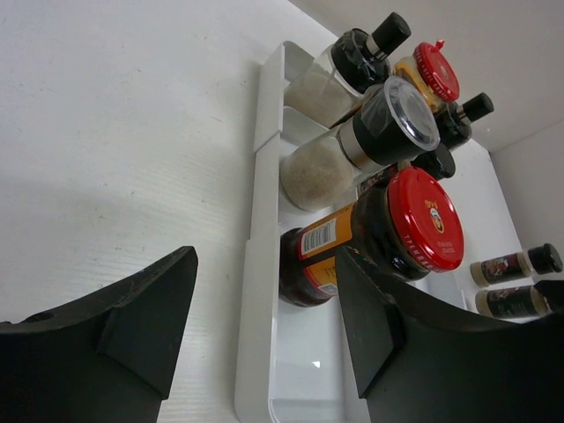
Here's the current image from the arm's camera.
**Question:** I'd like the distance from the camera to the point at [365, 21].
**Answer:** approx. 53.7 centimeters

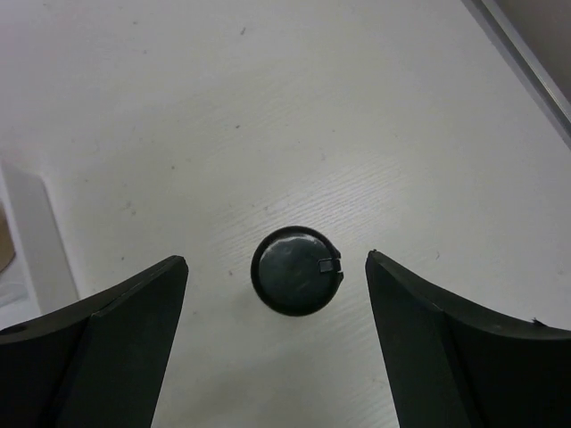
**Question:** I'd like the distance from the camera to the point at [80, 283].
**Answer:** approx. 26.0 centimeters

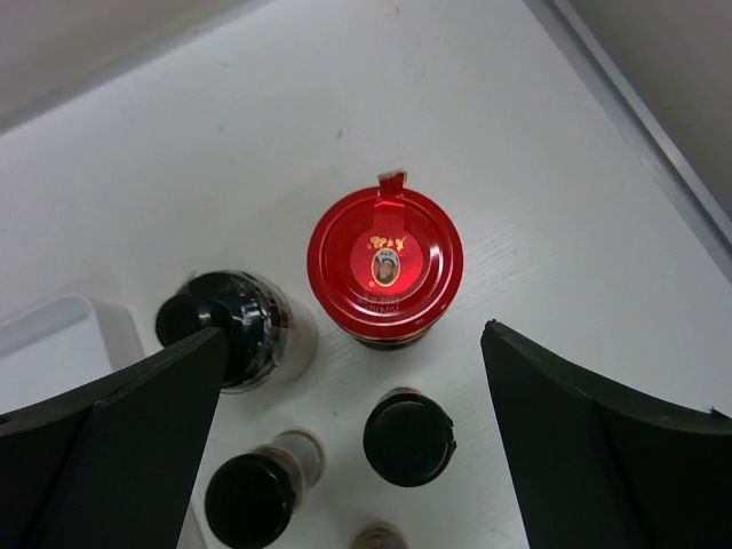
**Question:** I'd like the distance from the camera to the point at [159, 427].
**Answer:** approx. 10.2 centimeters

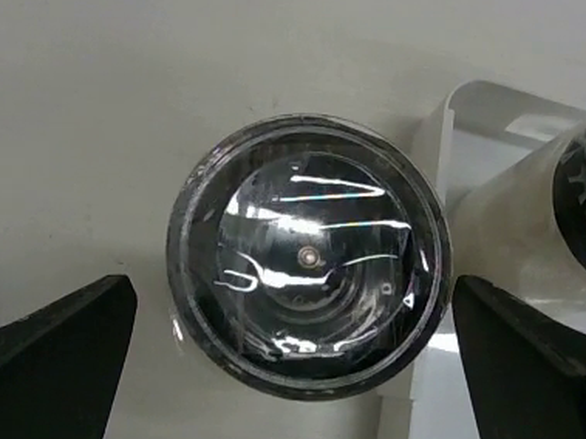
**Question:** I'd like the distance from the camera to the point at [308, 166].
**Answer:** approx. 13.3 centimeters

